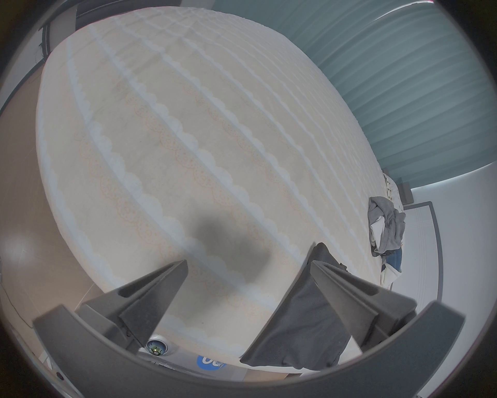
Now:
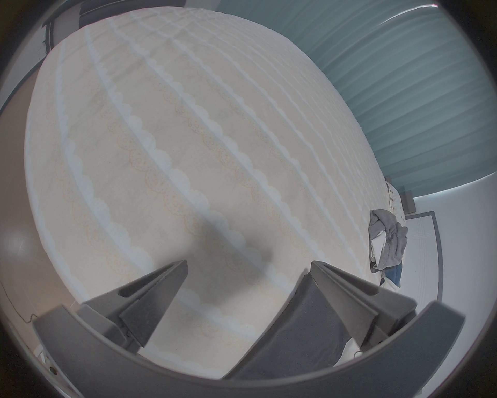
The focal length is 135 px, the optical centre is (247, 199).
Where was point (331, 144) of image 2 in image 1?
[329, 134]
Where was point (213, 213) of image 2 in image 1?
[236, 187]
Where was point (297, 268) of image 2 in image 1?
[306, 241]
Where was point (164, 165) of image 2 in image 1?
[192, 145]
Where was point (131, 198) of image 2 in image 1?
[163, 173]
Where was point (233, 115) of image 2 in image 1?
[245, 107]
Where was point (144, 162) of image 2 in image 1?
[173, 142]
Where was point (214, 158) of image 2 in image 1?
[233, 142]
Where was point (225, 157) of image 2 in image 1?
[242, 141]
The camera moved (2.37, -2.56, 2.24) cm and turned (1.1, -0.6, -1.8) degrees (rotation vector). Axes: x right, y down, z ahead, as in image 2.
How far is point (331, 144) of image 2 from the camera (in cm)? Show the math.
In image 1: (329, 134)
Lens distortion: too large to triangulate
Estimated depth ≈ 32.0 cm
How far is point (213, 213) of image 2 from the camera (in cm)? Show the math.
In image 1: (236, 187)
Lens distortion: small
With the camera's turn undone = (236, 187) rotated by (-1.1, 0.6, 1.8) degrees = (238, 189)
Shift in x = 238 - 213 = 25 px
Pixels from centre = 238 - 247 = -9 px
Depth = (focal length * move right - pixels from centre * move ahead) / shift = (135 * 2.37 - (-9) * 2.24) / 25 = (319.95 - (-20.16)) / 25 = 340.11 / 25 = 13.6 cm
